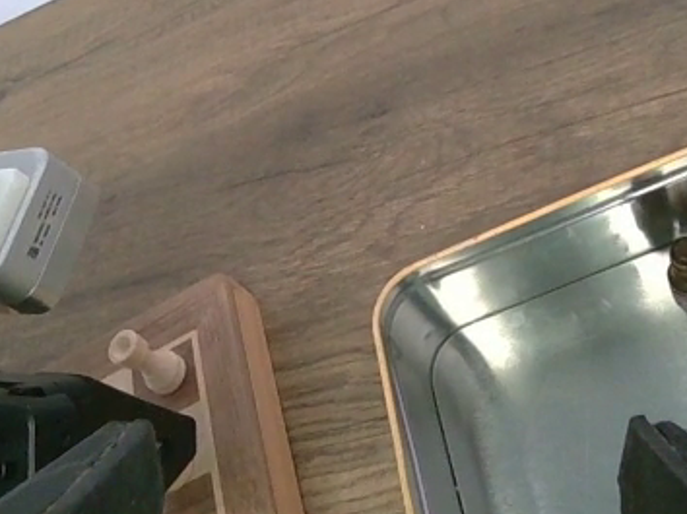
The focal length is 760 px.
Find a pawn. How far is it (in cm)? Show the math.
Position in the image: (162, 371)
Edge pixels: (114, 336), (179, 382)
Size in the image = √((179 − 114)² + (382 − 336)²) = 80 px
True size ≈ 3.2 cm
Distance = focal length × true size ÷ size in the image = 760 × 3.2 ÷ 80 = 30.4 cm
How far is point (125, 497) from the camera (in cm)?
8.6
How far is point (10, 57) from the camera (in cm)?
58.4
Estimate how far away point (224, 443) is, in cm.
28.3
